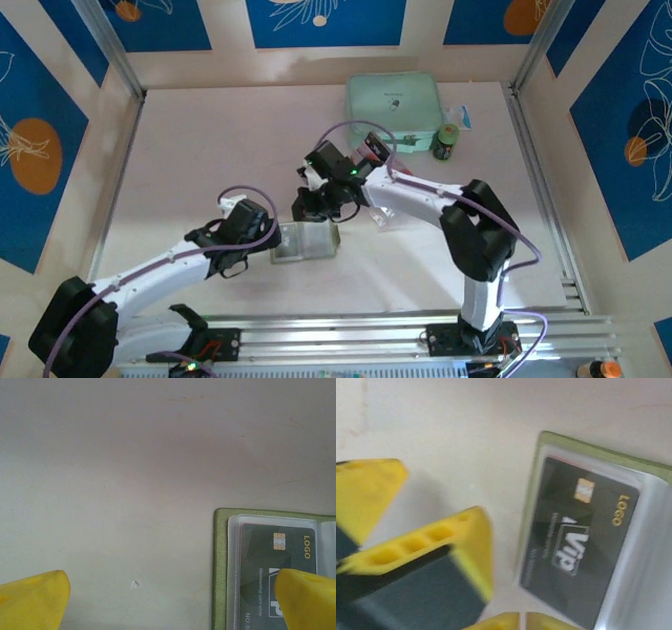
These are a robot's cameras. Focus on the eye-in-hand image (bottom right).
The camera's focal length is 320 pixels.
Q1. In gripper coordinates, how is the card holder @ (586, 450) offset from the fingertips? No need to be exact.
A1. Head 1 inch to the right, 1 inch up and 4 inches forward.

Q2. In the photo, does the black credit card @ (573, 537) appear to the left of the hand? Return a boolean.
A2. false

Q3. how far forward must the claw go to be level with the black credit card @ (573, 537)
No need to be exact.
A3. The black credit card @ (573, 537): 3 inches.

